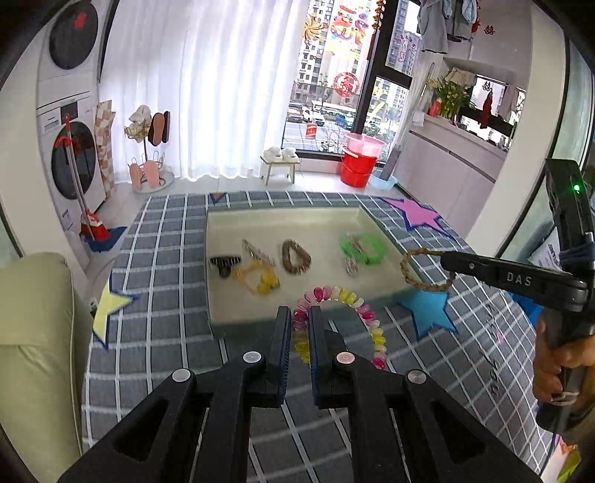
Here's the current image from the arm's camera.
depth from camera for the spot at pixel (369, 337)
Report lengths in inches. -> approximately 10.1 in
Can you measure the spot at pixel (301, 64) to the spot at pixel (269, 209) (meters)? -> approximately 1.808 m
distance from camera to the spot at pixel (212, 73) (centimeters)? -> approximately 119.3 cm
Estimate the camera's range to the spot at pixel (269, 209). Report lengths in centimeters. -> approximately 38.0 cm
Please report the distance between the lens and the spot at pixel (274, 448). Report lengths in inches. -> approximately 5.9 in
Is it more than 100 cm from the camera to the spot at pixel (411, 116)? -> yes
